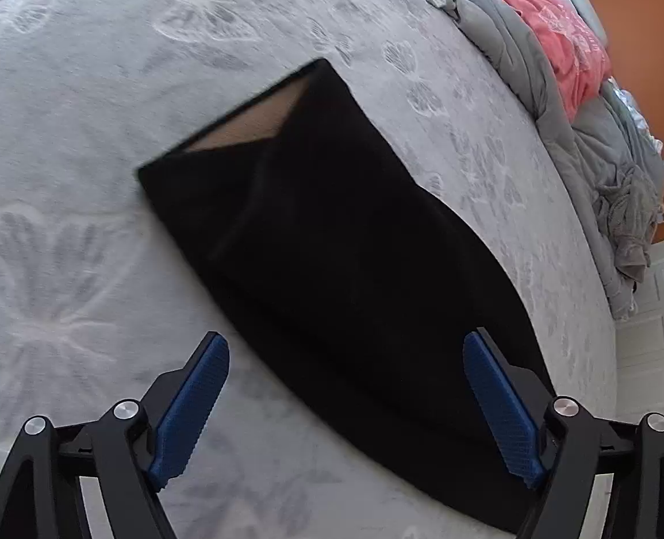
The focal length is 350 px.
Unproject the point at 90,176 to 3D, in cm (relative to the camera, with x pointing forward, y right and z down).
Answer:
(14.6, -12.3, -4.4)

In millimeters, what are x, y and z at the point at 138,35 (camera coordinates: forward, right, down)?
(169, -129, -149)

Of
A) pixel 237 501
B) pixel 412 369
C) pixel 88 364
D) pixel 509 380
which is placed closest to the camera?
pixel 509 380

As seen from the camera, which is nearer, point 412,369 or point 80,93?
point 80,93

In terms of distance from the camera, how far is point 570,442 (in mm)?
57

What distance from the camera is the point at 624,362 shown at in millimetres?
1597

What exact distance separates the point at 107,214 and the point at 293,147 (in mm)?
124

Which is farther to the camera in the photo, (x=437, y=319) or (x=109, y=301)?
(x=437, y=319)

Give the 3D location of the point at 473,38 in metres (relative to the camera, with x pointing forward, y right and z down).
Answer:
(0.664, 0.335, -0.543)

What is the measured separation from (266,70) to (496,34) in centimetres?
76.4

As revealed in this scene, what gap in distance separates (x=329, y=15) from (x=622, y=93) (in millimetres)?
1777

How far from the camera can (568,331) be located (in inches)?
24.04

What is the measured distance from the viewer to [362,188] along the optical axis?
0.828ft

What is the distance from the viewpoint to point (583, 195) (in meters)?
0.977

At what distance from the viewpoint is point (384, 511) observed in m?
0.217

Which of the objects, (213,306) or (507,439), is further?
(213,306)

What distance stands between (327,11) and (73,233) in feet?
1.093

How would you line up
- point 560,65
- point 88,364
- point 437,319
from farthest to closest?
point 560,65 > point 437,319 > point 88,364

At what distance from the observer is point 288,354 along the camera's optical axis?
192 millimetres

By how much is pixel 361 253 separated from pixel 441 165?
204mm

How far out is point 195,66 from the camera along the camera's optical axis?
0.641ft

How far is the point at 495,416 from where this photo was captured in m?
0.087

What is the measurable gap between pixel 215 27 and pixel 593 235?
1.357 metres
